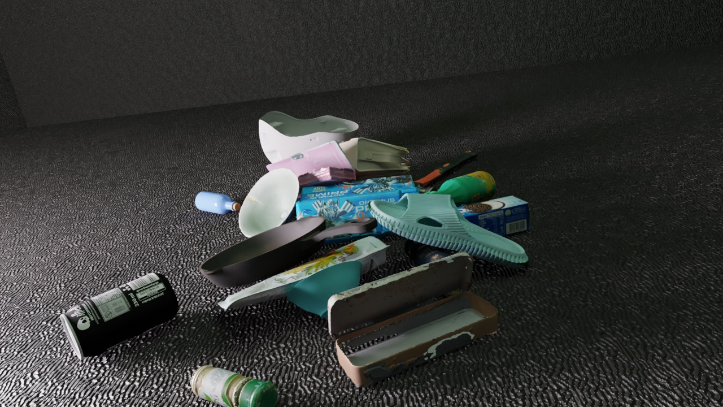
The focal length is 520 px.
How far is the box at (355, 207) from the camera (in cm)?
103.8
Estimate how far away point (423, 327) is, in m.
0.625
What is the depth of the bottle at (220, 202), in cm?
124.7
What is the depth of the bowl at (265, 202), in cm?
112.5
